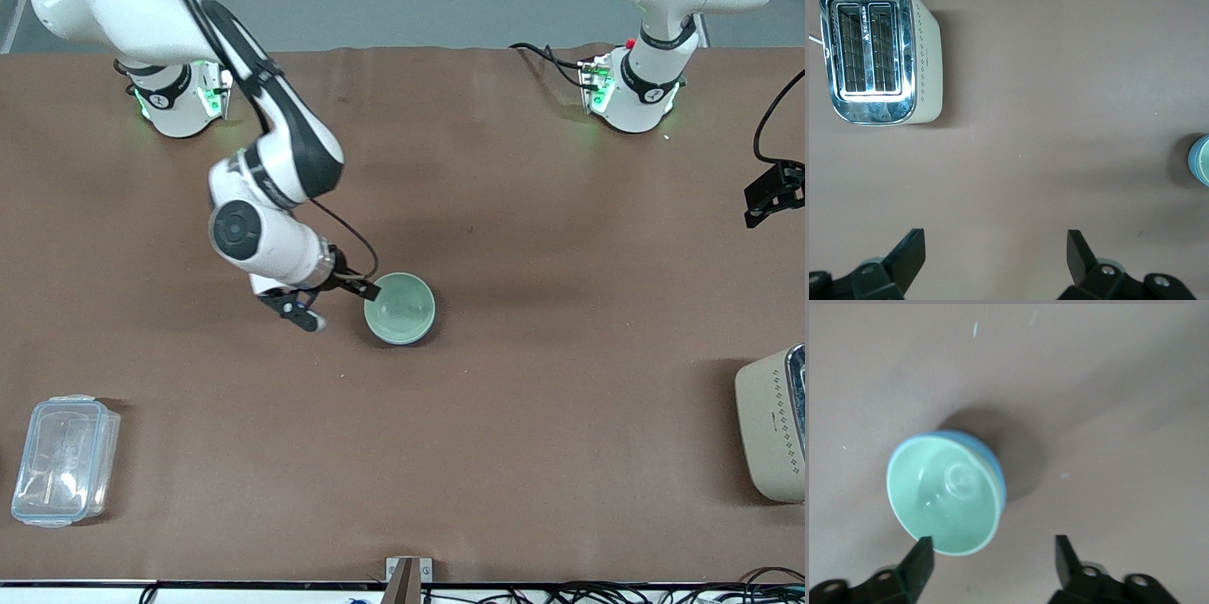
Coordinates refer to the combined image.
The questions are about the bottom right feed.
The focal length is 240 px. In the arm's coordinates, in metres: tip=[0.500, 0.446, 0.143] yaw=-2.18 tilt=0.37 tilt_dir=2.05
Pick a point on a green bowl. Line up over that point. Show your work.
Green bowl: at (943, 498)
Spot straight below the gripper: (1020, 453)
Gap right in the image ≈ -0.084 m
Gap up in the image ≈ -0.042 m
Image right, in the arm's axes = (cos(yaw), sin(yaw)) = (cos(-2.18), sin(-2.18)) = (-0.572, -0.820)
Image up, in the arm's axes = (-sin(yaw), cos(yaw)) = (0.820, -0.572)
Move = gap right × image right + gap up × image up = -0.084 × (-0.572, -0.820) + (-0.042) × (0.820, -0.572) = (0.014, 0.093) m
New position = tip + move = (0.500, 0.446) + (0.014, 0.093) = (0.514, 0.539) m
Distance to move = √(0.014² + 0.093²) = 0.094 m
Lined up before moving (within 0.02 m)? 0.094 ≥ 0.02, so no
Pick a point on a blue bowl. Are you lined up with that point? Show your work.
Blue bowl: at (997, 472)
Spot straight below the gripper: (1020, 453)
Gap right in the image ≈ -0.020 m
Gap up in the image ≈ -0.003 m
Image right, in the arm's axes = (cos(yaw), sin(yaw)) = (cos(-2.18), sin(-2.18)) = (-0.572, -0.820)
Image up, in the arm's axes = (-sin(yaw), cos(yaw)) = (0.820, -0.572)
Move = gap right × image right + gap up × image up = -0.020 × (-0.572, -0.820) + (-0.003) × (0.820, -0.572) = (0.009, 0.018) m
New position = tip + move = (0.500, 0.446) + (0.009, 0.018) = (0.509, 0.464) m
Distance to move = √(0.009² + 0.018²) = 0.02012 m
Lined up (within 0.02 m)? 0.02012 ≥ 0.02, so no
